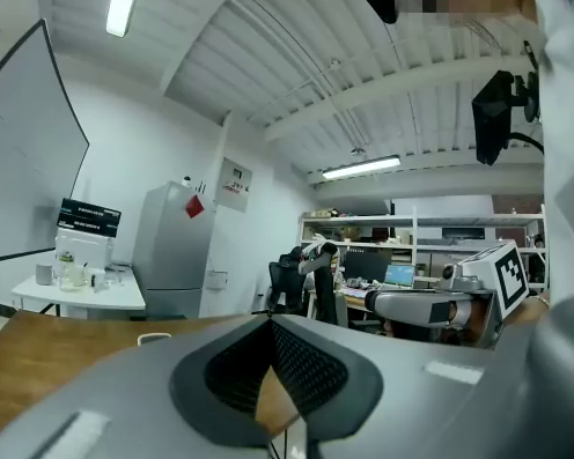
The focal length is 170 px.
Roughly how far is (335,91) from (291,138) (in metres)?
1.090

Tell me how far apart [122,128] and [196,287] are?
1.802 meters

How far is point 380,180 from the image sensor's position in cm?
325.9

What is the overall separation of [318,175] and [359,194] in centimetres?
93.3

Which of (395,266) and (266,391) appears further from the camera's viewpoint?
(395,266)

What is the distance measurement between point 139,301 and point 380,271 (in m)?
2.424

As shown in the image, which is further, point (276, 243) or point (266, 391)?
point (276, 243)

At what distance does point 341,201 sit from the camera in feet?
12.912

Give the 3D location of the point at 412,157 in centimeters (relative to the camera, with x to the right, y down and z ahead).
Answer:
(212.0, -118.7, 253.5)

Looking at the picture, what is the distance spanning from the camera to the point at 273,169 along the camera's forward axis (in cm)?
266.7

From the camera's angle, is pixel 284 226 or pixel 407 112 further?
pixel 284 226

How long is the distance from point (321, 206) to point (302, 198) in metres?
0.837

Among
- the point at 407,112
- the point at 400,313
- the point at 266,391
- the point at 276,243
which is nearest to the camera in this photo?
the point at 400,313

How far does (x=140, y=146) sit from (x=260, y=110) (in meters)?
1.569

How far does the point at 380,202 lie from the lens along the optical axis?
12.057 ft

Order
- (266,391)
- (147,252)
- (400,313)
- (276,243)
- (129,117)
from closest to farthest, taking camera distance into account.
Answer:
1. (400,313)
2. (266,391)
3. (147,252)
4. (129,117)
5. (276,243)

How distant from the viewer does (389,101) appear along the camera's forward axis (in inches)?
64.32

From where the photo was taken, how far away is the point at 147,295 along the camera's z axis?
982 mm

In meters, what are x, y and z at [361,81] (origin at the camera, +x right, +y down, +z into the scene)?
(0.831, -1.554, 1.478)

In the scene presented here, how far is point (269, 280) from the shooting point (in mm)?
2710

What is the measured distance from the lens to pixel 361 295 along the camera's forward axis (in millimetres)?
1824

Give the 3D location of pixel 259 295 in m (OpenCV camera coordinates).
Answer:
(-0.405, 1.021, 2.557)

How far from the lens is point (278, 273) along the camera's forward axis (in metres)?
2.280
